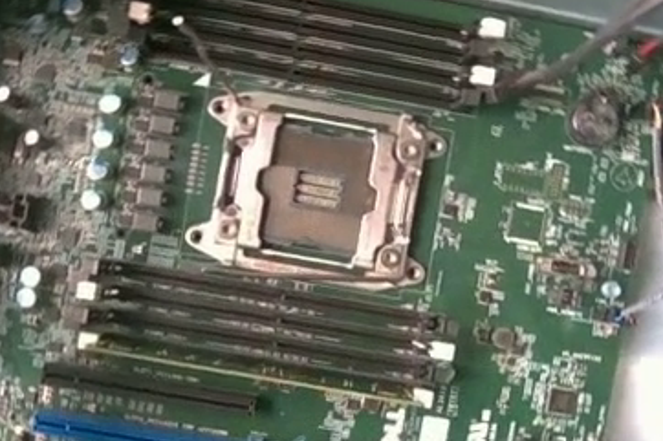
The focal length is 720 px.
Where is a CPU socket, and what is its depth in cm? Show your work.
Location: (321, 176)
Edge pixels: (218, 175), (414, 206)
Apparent size = sqrt((414 - 218)**2 + (206 - 175)**2) = 198 px
True size ~ 8.5 cm
Depth = focal length * true size / apparent size = 720 * 8.5 / 198 = 30.9 cm
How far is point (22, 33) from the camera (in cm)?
31.1
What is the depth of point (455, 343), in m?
0.319
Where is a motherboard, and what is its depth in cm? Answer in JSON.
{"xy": [271, 238], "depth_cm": 31.3}
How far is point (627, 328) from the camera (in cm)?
33.7
